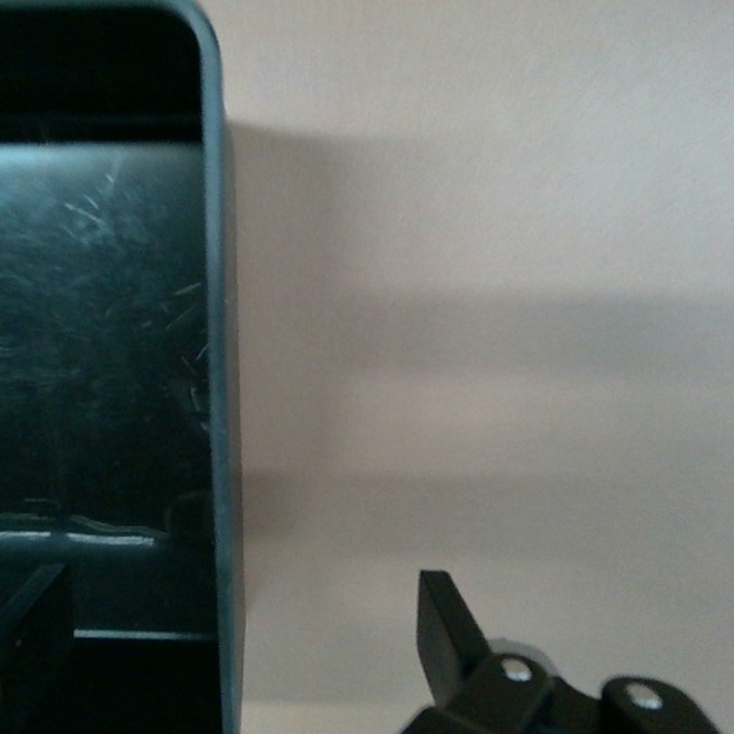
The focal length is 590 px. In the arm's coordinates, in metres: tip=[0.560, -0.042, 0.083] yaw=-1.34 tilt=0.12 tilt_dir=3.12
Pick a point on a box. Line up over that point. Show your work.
Box: at (16, 266)
Where the gripper would land: (250, 584)
Gap right in the picture ~ -0.094 m
Gap up in the picture ~ 0.084 m
Picture right, in the arm's axes = (cos(yaw), sin(yaw)) = (cos(-1.34), sin(-1.34)) = (0.229, -0.973)
Picture up, in the arm's axes = (-sin(yaw), cos(yaw)) = (0.973, 0.229)
Move = gap right * picture right + gap up * picture up = -0.094 * (0.229, -0.973) + 0.084 * (0.973, 0.229) = (0.060, 0.111) m
New position = tip + move = (0.560, -0.042) + (0.060, 0.111) = (0.620, 0.069) m
Distance to move = sqrt(0.060**2 + 0.111**2) = 0.126 m
Lined up before moving (within 0.02 m)? 0.126 >= 0.02, so no
